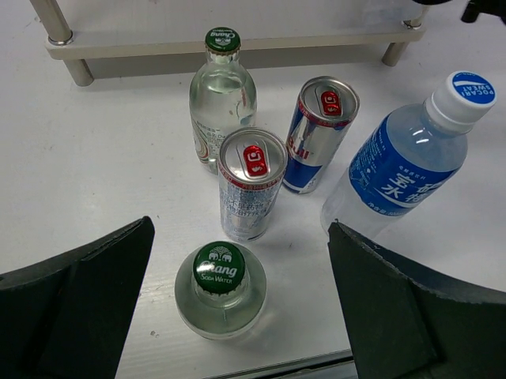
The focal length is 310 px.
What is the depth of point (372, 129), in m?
0.422
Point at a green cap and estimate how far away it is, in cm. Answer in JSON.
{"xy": [218, 264], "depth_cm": 15.5}
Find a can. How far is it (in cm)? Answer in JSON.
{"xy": [327, 106], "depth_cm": 25.9}
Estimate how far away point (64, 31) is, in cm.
35.6
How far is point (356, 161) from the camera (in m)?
0.255
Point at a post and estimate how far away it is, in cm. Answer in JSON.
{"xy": [58, 33], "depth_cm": 35.4}
